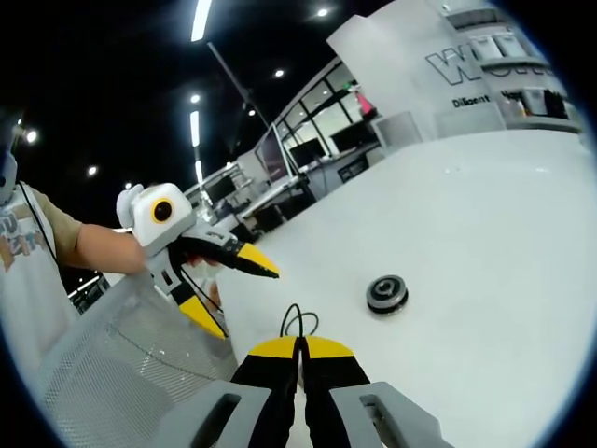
**Question:** Say how far the dark-rimmed wheel at pixel x=387, y=292 is from point x=351, y=203. Report lengths in m. Round it.
**Answer:** Somewhere around 0.39 m.

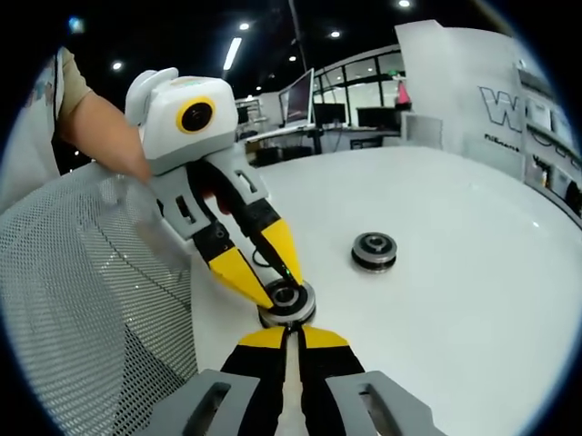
**Question:** Say how far point x=402, y=114 is from point x=284, y=101. Report lengths in m. Round it.
**Answer:** Somewhere around 3.89 m.

